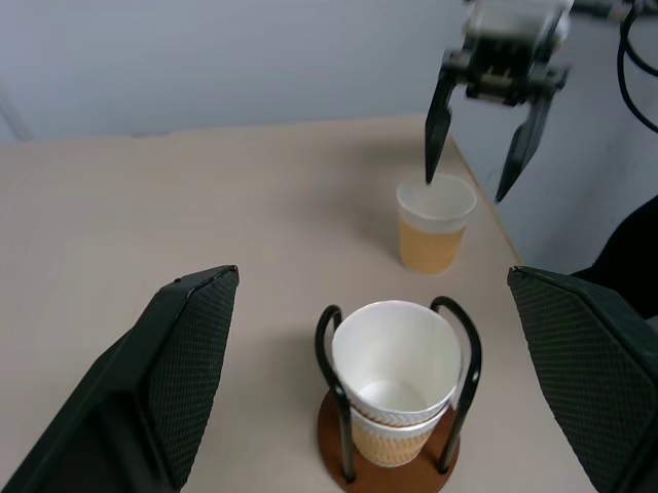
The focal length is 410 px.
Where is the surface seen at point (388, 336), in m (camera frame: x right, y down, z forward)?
(0.040, 0.060, 0.275)

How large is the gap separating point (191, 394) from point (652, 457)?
0.244 ft

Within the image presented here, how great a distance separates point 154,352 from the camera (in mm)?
62

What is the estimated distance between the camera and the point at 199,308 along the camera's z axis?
78mm

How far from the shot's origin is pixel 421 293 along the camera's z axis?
1.296 ft

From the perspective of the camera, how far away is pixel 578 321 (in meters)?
0.074

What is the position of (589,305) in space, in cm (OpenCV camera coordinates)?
(4.7, 1.0, 7.2)

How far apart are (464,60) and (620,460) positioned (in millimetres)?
264

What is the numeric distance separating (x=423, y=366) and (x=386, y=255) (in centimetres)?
17.2

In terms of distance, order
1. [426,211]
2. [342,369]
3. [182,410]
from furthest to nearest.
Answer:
[426,211]
[342,369]
[182,410]

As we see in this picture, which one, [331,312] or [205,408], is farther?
[331,312]

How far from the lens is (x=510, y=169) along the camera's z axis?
0.270 metres

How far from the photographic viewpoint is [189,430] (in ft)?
0.239

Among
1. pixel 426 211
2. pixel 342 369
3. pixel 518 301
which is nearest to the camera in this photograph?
pixel 518 301

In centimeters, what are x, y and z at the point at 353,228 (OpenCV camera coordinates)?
(2.7, -2.3, 45.9)

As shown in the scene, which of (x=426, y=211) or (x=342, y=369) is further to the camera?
(x=426, y=211)

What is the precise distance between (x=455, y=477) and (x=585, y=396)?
0.820ft

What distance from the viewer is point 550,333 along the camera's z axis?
85 millimetres

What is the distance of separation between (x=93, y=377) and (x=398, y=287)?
35.6cm

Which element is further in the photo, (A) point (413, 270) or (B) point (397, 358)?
(A) point (413, 270)

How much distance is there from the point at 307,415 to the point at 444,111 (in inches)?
9.79

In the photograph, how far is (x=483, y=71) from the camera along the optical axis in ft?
0.874

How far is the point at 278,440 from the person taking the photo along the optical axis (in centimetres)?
29.9
